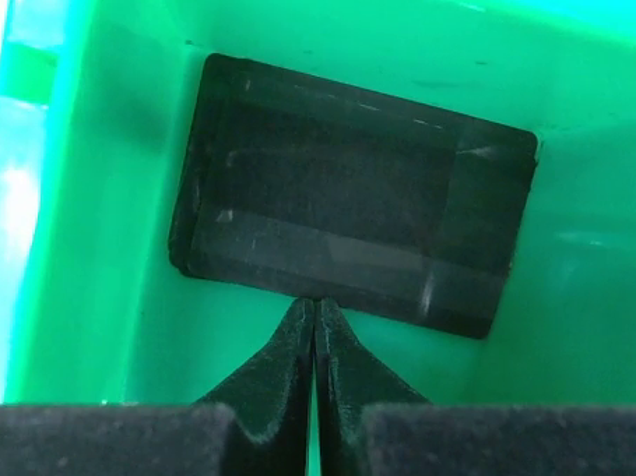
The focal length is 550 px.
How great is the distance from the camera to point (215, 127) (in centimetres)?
14.4

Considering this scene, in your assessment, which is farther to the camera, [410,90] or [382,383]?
[410,90]

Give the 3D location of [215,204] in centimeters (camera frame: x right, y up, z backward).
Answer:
(-2.7, 0.9, -14.6)

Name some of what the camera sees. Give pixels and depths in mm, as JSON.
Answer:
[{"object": "green bin", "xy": [73, 190], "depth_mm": 79}]

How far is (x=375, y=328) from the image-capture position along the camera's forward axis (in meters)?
0.156

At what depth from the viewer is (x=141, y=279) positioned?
0.144 meters

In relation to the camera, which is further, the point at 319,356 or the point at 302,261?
the point at 302,261

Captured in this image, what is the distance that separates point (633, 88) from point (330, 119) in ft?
0.238

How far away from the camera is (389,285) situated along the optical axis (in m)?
0.153

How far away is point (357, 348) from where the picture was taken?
4.15 inches

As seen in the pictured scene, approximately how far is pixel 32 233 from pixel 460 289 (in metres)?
0.115

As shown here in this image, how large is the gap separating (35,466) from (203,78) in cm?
12.5

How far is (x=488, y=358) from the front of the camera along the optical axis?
15.6 centimetres

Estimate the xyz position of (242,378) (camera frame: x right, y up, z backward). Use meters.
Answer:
(-0.012, -0.023, -0.090)

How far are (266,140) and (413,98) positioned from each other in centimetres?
4.1

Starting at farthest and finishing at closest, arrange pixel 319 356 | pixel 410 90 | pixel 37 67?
1. pixel 410 90
2. pixel 319 356
3. pixel 37 67

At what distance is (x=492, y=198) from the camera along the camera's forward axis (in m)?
0.154

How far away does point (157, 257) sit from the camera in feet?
0.481
